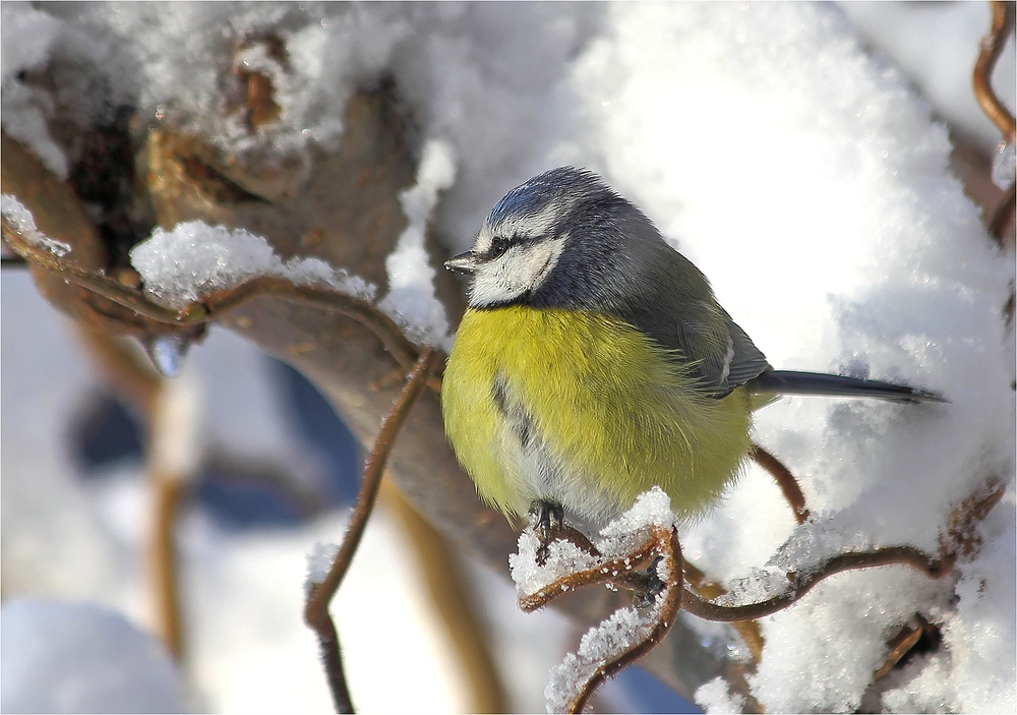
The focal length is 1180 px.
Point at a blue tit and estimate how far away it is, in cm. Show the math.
Pixel: (604, 362)
Edges: (450, 260), (746, 456)
Size in pixels = sqrt((746 - 450)**2 + (456 - 260)**2) = 355 px
Physical size ~ 6.4 cm
Depth = focal length * physical size / size in pixels = 1180 * 6.4 / 355 = 21.3 cm
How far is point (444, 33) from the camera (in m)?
0.241
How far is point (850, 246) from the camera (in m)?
0.219
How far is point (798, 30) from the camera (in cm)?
23.7
